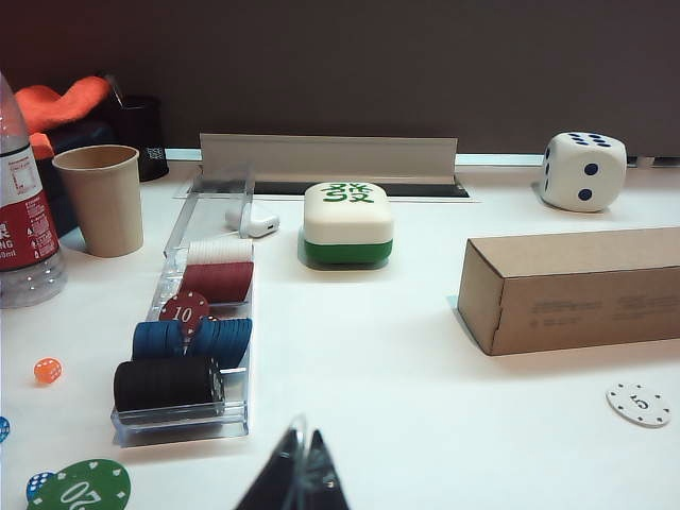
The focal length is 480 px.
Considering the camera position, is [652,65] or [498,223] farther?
[652,65]

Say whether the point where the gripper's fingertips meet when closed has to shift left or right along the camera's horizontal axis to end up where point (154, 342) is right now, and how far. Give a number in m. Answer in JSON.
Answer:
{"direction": "left", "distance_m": 0.114}

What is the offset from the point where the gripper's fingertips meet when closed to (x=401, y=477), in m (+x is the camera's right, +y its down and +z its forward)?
(0.038, 0.085, 0.175)

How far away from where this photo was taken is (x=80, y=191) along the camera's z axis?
1.450ft

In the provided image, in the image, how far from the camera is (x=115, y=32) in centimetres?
65.2

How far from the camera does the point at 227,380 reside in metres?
0.32

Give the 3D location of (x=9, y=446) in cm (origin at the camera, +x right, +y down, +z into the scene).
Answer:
(-19.9, 11.1, 28.1)

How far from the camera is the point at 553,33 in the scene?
66.8 cm

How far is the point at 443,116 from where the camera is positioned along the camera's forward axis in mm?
723

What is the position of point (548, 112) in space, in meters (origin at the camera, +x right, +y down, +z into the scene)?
(0.299, -0.216, 0.725)

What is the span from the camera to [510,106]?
0.72 meters

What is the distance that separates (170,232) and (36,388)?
0.24m

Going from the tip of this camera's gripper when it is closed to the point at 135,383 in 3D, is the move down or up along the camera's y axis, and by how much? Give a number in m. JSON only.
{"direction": "down", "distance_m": 0.034}

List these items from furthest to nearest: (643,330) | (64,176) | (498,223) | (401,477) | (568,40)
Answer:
(568,40) > (498,223) > (64,176) > (643,330) > (401,477)

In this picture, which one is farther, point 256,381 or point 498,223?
point 498,223

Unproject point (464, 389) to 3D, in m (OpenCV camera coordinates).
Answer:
(0.079, 0.091, 0.330)

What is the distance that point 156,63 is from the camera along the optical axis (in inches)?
26.49

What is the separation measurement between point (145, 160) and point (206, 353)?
452 millimetres

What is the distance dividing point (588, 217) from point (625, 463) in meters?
0.38

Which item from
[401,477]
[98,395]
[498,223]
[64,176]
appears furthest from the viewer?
[498,223]

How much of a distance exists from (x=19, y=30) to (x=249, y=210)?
425 millimetres

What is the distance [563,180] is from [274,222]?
358 mm

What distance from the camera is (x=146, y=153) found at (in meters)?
0.66

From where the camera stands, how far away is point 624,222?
587mm

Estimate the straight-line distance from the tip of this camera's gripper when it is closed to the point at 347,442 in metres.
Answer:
0.21

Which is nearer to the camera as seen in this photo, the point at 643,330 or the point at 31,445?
the point at 31,445

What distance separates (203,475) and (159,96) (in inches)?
23.02
